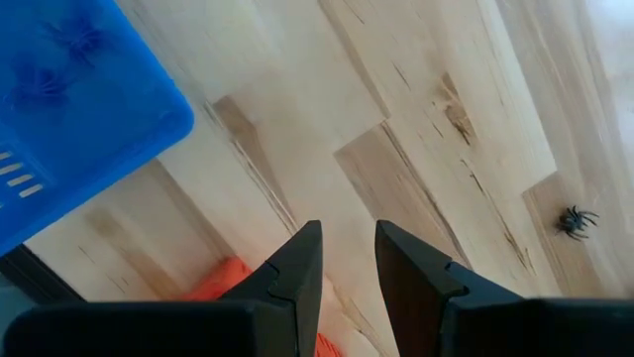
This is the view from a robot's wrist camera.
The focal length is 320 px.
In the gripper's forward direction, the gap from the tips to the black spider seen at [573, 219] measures 0.12 meters.
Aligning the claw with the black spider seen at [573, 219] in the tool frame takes 0.18 meters right and 0.06 meters down.
